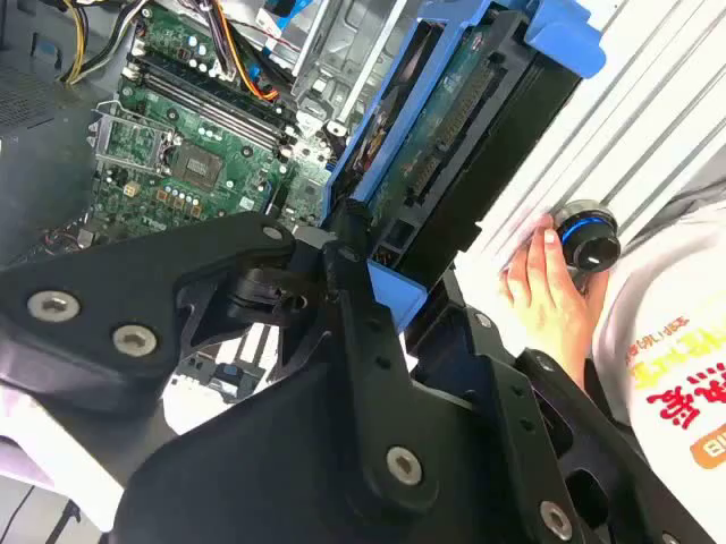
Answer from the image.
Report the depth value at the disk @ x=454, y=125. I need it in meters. 0.113 m or so.
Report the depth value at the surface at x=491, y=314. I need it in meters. 0.555 m or so.
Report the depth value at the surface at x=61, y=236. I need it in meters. 0.438 m or so.
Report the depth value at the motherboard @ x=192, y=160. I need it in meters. 0.442 m or so.
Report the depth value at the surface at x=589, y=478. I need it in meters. 0.095 m or so.
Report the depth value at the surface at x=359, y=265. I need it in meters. 0.115 m or so.
